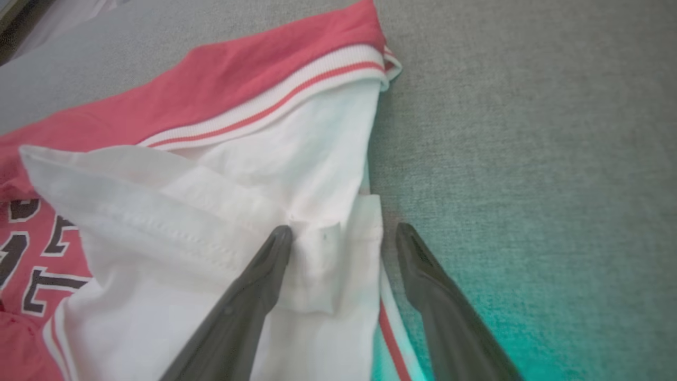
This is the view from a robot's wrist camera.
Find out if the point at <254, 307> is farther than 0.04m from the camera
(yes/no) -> yes
